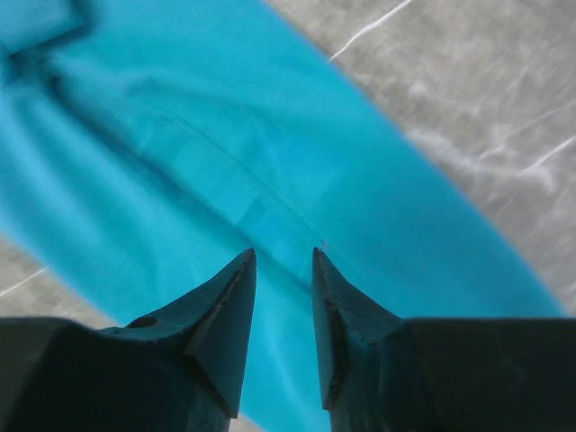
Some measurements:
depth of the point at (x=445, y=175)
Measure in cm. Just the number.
21
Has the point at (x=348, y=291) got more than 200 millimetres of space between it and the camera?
No.
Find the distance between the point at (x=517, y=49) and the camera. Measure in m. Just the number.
0.19
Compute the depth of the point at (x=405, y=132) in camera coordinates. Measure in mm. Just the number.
206
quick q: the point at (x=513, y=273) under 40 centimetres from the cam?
Yes.
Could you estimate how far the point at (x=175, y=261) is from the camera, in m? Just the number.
0.23
